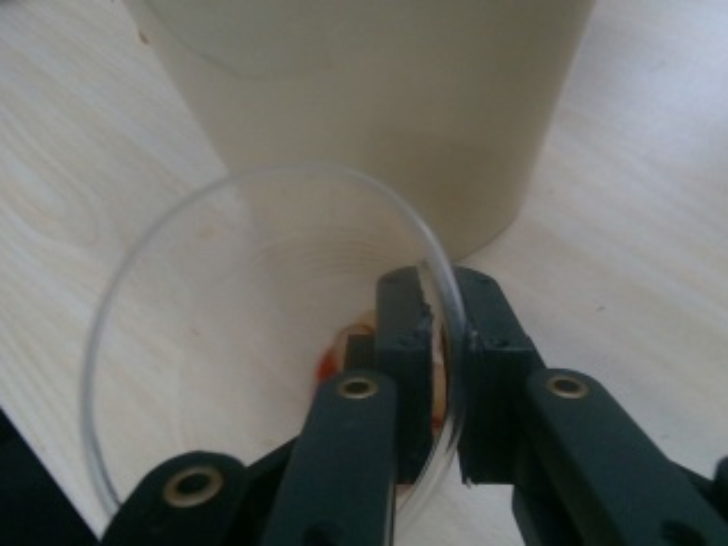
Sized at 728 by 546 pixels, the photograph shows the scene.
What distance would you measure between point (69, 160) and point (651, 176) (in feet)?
1.015

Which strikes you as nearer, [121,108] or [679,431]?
[679,431]

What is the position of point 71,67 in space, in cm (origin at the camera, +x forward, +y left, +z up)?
(31.6, 18.3, 12.9)

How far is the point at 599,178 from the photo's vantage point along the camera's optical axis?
24.4cm

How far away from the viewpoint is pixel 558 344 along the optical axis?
205 mm

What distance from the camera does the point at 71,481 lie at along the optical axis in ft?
0.648

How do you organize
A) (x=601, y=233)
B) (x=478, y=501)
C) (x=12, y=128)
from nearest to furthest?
1. (x=478, y=501)
2. (x=601, y=233)
3. (x=12, y=128)

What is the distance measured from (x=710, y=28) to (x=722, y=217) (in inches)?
6.03

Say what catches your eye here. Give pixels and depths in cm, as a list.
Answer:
- table (724, 228): 22.5 cm

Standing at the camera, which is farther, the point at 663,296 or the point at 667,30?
the point at 667,30

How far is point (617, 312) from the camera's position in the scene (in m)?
0.209

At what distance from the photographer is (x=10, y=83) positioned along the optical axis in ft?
1.023

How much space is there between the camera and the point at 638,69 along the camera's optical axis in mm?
283

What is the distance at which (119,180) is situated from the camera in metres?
0.269

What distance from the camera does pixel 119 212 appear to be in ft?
0.846

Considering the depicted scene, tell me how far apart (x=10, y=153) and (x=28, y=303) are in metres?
0.102

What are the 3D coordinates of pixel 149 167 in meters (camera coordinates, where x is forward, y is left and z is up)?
(0.272, 0.116, 0.057)

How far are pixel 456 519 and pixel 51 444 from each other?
0.163m
